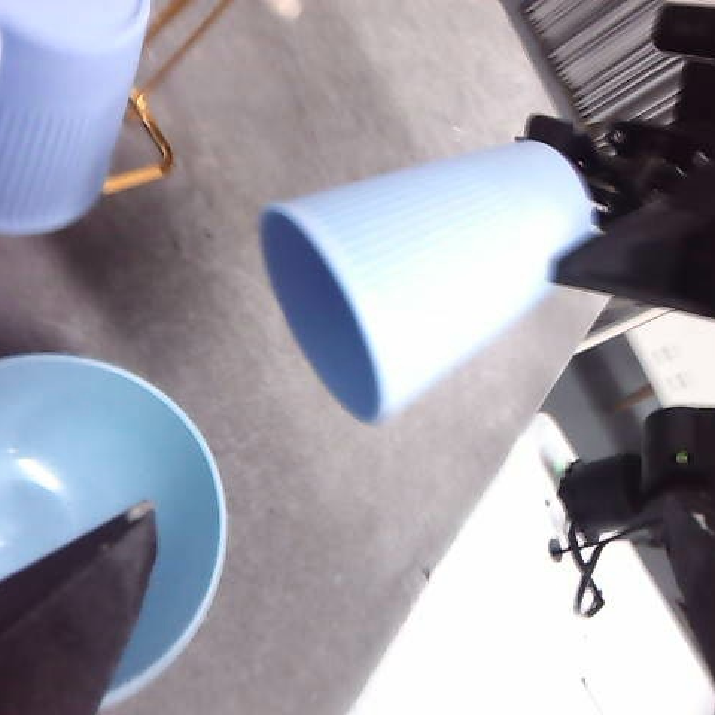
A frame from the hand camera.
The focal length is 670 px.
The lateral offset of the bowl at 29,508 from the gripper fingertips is 5.9 inches left.
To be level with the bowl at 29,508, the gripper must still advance 4.9 inches.
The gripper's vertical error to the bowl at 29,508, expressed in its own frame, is 3.1 inches down.
